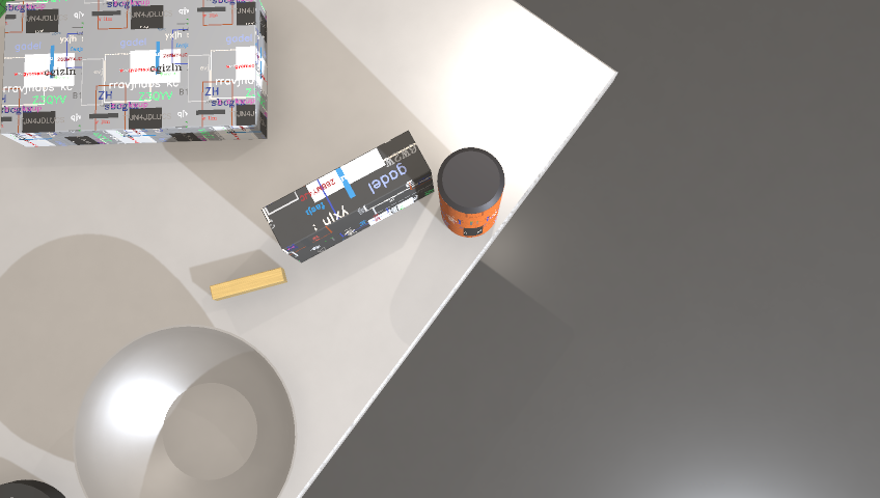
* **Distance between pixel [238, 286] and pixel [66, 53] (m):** 0.263
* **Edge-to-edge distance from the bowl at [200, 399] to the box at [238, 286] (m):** 0.047
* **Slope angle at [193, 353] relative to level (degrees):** 52
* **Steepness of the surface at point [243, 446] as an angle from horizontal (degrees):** 0
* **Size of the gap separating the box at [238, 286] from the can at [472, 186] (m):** 0.154
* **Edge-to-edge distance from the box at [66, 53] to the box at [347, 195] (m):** 0.081
